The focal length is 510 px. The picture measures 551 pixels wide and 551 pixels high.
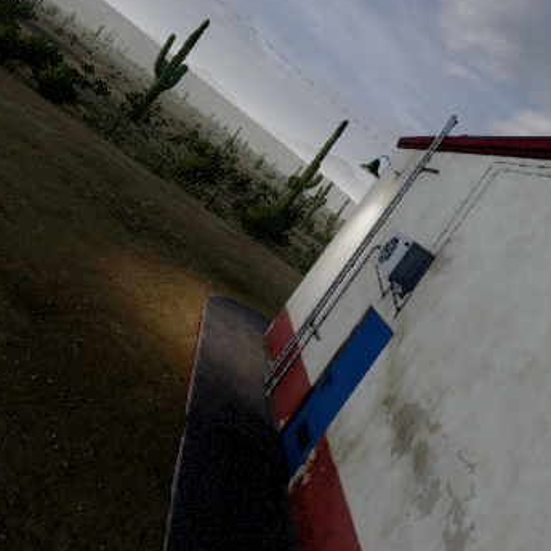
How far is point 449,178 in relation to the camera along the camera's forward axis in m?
7.15

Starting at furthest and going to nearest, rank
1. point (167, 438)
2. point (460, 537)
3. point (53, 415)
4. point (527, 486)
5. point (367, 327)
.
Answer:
point (367, 327), point (167, 438), point (53, 415), point (460, 537), point (527, 486)

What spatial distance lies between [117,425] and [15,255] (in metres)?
3.15

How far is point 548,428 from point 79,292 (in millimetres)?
6278

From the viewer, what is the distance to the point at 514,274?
15.1ft

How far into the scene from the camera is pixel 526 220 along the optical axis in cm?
490

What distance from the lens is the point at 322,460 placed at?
6.05 metres

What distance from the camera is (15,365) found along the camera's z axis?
5561 millimetres

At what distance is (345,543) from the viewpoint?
16.0ft

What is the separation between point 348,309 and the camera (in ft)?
25.6

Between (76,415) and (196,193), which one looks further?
(196,193)

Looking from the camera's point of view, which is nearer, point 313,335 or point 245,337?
point 313,335

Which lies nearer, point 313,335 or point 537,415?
point 537,415

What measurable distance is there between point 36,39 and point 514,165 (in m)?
28.9

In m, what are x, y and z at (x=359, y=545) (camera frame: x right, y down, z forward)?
(0.77, 2.28, 4.69)

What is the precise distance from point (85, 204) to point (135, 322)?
4.45 meters

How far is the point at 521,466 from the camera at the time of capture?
350cm

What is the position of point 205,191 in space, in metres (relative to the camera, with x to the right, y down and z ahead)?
(-3.91, -5.11, 31.06)

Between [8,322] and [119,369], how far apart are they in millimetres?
1282

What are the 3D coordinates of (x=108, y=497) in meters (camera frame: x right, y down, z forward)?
(-1.29, 1.76, 4.77)

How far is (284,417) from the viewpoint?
771cm

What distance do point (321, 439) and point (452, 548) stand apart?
2.71m

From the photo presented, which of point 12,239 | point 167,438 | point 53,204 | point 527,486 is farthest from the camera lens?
point 53,204
